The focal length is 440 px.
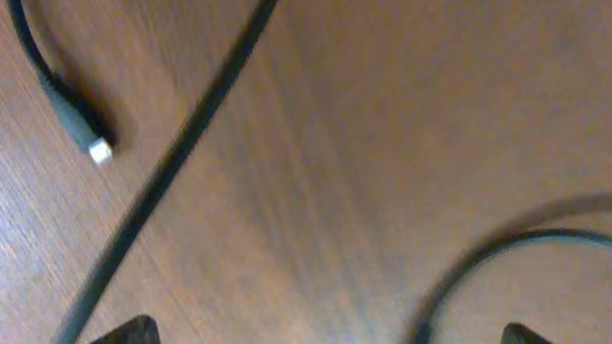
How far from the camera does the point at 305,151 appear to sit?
0.207 m

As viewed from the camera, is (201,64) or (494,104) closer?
(494,104)

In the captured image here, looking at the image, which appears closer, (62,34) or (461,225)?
(461,225)

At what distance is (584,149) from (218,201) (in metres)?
0.170

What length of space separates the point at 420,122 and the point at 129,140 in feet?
0.458

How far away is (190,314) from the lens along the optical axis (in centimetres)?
23.0

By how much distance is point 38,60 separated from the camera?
22.2 centimetres

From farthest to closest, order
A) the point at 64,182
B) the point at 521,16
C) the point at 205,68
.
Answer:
1. the point at 64,182
2. the point at 205,68
3. the point at 521,16

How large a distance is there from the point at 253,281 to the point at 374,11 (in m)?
0.139

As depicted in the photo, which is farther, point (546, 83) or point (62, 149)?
point (62, 149)

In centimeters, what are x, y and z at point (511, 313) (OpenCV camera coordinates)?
(9.8, 6.8, 20.0)

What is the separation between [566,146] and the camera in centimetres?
18.6

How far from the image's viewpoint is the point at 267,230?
216 mm

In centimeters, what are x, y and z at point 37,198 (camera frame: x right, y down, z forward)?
(-13.7, 1.4, 23.5)

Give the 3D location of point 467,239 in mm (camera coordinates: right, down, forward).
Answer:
(75, 31, 199)

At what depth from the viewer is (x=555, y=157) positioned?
18.7cm

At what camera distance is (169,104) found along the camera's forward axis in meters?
0.215

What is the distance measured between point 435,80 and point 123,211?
0.539ft

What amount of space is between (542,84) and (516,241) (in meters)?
0.071

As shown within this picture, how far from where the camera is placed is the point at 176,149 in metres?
0.218

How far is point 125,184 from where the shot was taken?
225 millimetres

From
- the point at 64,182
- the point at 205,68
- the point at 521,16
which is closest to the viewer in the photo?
the point at 521,16
